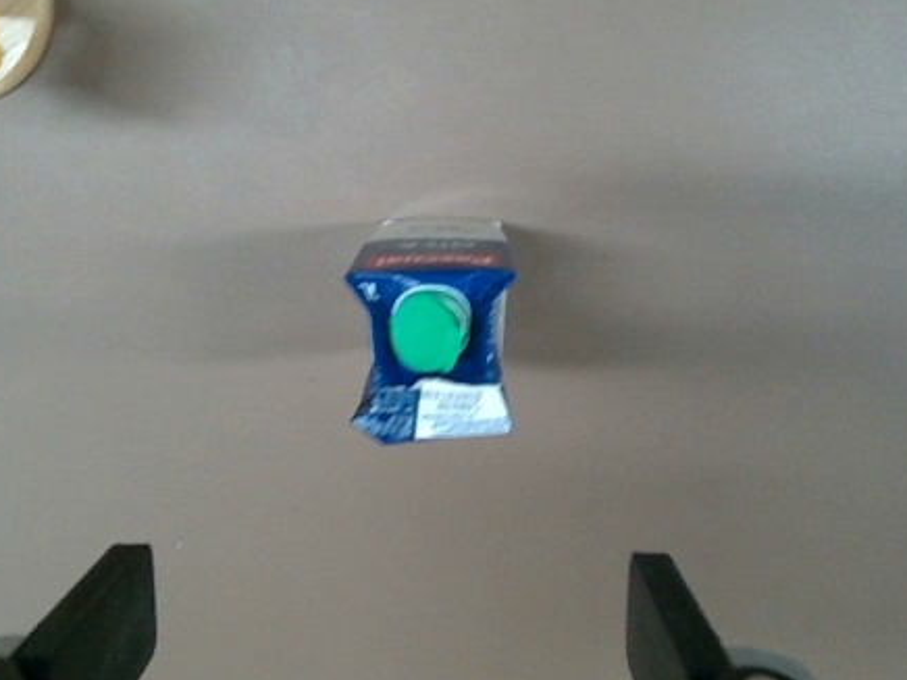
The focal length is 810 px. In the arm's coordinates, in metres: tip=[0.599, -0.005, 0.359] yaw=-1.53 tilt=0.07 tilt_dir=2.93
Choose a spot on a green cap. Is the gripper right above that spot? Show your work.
Green cap: at (429, 315)
Where the gripper would land: (425, 379)
Gap right in the picture ≈ 0.002 m
Gap up in the picture ≈ 0.028 m
Picture right, in the arm's axes = (cos(yaw), sin(yaw)) = (cos(-1.53), sin(-1.53)) = (0.041, -0.999)
Picture up, in the arm's axes = (-sin(yaw), cos(yaw)) = (0.999, 0.041)
Move = gap right · picture right + gap up · picture up = 0.002 · (0.041, -0.999) + 0.028 · (0.999, 0.041) = (0.028, -0.001) m
New position = tip + move = (0.599, -0.005) + (0.028, -0.001) = (0.627, -0.006) m
Length of the move = √(0.028² + (-0.001)²) = 0.028 m
Lined up (within 0.02 m)? 0.028 ≥ 0.02, so no
